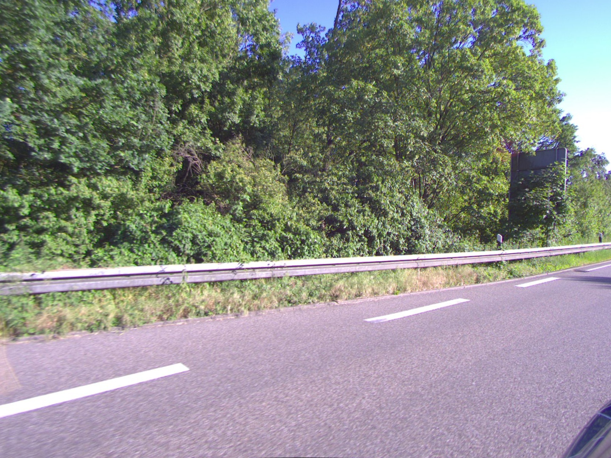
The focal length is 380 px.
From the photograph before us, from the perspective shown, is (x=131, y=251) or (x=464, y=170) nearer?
(x=131, y=251)

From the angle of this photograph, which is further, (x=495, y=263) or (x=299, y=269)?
(x=495, y=263)

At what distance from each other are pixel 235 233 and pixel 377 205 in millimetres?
5261

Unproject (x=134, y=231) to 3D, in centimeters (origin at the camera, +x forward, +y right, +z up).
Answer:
(805, -365, -4)

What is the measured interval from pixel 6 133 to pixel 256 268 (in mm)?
9138

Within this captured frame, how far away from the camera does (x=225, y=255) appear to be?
8.24 m

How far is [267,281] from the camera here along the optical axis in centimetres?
718

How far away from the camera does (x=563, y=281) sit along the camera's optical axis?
10.5 m

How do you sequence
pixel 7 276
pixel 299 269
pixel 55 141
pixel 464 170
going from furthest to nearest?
1. pixel 464 170
2. pixel 55 141
3. pixel 299 269
4. pixel 7 276

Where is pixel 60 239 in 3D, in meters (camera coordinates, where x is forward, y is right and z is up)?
(8.01, -5.20, -0.21)

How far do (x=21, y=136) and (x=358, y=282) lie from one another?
1050 centimetres

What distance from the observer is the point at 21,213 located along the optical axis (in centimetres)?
781

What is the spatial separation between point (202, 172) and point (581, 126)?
6460cm

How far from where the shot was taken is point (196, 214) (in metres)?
8.65

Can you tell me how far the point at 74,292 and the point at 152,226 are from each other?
2721mm

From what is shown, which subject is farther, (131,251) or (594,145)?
(594,145)

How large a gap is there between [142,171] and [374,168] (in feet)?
25.7

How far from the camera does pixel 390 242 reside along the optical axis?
490 inches

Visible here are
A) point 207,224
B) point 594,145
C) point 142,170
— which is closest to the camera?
point 207,224

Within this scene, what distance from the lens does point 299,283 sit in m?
9.29

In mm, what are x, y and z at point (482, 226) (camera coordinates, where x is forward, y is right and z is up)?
(19218, 8952, 123)

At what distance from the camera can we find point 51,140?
309 inches

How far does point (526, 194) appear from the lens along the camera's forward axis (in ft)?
55.6
